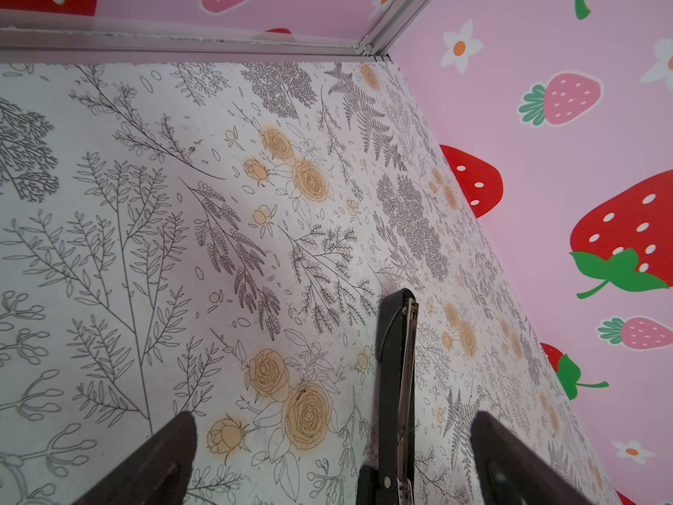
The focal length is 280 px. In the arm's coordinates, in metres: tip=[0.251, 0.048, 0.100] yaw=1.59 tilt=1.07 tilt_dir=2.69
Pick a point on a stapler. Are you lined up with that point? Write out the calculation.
Stapler: pixel (385, 485)
Spot straight below the gripper: (223, 419)
Gap right in the image ≈ 0.111 m
Gap up in the image ≈ -0.040 m
Image right, in the arm's axes = (cos(yaw), sin(yaw)) = (cos(1.59), sin(1.59)) = (-0.019, 1.000)
Image up, in the arm's axes = (-sin(yaw), cos(yaw)) = (-1.000, -0.019)
Move = gap right · image right + gap up · image up = 0.111 · (-0.019, 1.000) + (-0.040) · (-1.000, -0.019) = (0.038, 0.112) m
New position = tip + move = (0.251, 0.048) + (0.038, 0.112) = (0.289, 0.160) m
Distance to move = √(0.038² + 0.112²) = 0.118 m
Lined up (within 0.02 m)? 0.118 ≥ 0.02, so no
